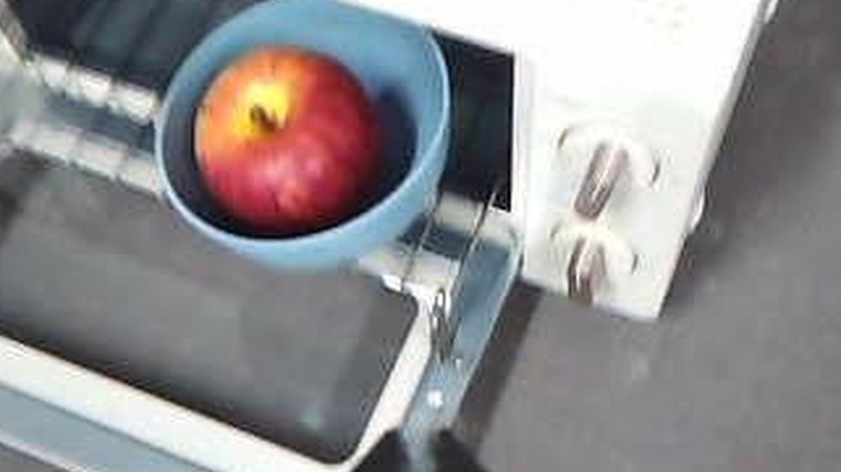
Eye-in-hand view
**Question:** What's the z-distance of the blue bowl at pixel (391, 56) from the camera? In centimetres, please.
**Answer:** 48.7

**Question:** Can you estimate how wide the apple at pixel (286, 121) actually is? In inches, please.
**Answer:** 2.8

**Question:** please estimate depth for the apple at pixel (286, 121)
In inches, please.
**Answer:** 17.9

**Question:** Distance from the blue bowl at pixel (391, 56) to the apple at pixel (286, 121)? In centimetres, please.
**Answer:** 6.0

